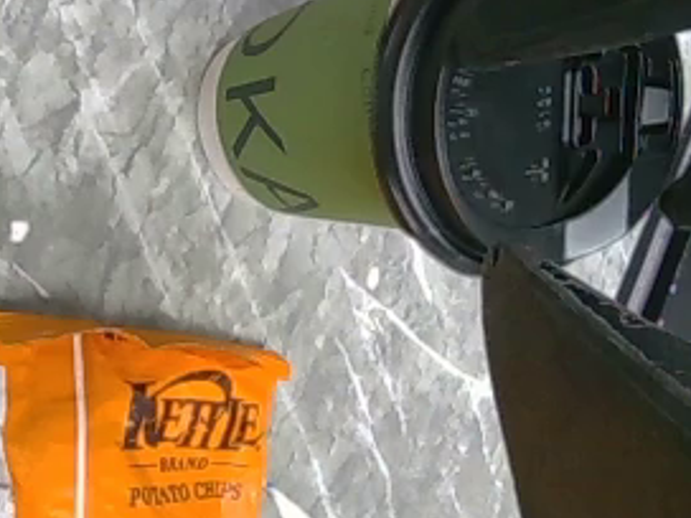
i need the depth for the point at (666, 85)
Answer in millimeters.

266 mm

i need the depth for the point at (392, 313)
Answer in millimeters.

383 mm

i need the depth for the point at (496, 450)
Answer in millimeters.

426 mm

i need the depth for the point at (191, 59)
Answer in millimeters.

317 mm

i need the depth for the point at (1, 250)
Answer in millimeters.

273 mm

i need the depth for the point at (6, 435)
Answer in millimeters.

259 mm

